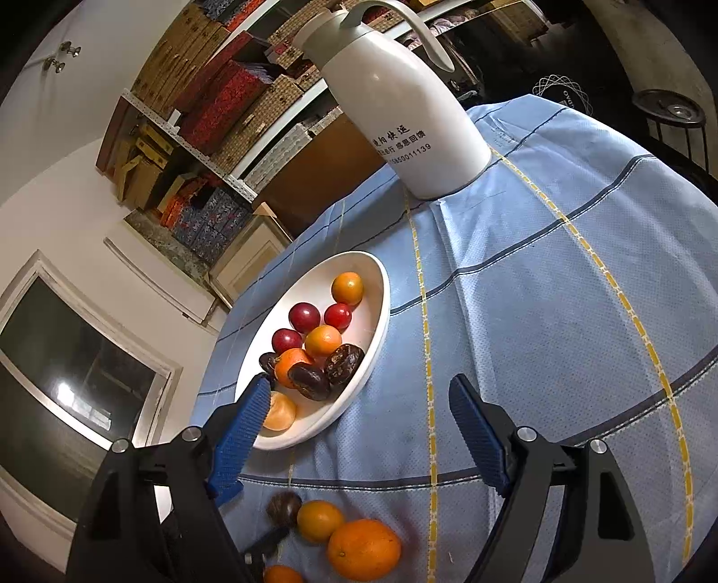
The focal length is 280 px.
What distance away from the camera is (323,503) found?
169 millimetres

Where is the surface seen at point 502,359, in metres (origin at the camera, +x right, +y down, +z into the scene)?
(0.096, 0.037, 0.169)

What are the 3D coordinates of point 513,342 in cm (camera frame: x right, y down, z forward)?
(10.5, 2.6, 16.9)

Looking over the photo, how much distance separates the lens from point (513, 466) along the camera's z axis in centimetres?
6.1

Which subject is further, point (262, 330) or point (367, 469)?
point (262, 330)

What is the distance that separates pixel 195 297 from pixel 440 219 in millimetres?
1575

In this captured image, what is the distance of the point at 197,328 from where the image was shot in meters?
1.400

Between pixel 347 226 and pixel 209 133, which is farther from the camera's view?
pixel 209 133

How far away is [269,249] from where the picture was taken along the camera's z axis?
1295mm

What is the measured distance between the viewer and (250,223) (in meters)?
1.226

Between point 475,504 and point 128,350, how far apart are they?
5.346ft

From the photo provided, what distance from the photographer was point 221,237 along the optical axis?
1437 mm

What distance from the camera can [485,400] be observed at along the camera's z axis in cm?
16.0

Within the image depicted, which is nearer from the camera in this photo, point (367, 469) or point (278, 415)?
point (367, 469)

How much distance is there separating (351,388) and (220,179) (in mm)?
1473

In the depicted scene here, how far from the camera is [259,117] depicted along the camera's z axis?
35.65 inches

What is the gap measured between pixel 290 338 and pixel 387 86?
1.069ft

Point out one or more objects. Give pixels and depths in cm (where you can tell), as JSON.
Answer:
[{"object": "blue checked tablecloth", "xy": [561, 313], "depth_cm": 15.1}, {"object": "white bowl", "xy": [377, 287]}, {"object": "smaller yellow-orange citrus", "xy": [319, 520], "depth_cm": 15.1}, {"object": "white thermos jug", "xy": [404, 116], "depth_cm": 26.5}]
